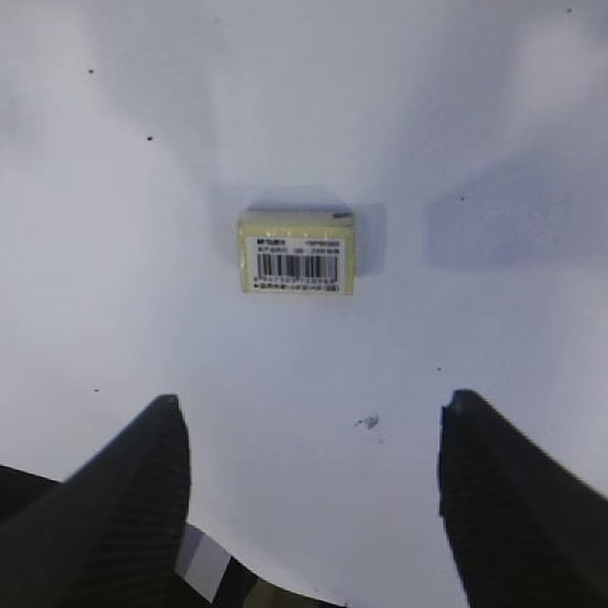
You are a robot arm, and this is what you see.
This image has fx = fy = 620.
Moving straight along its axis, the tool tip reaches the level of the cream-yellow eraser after 2 in.
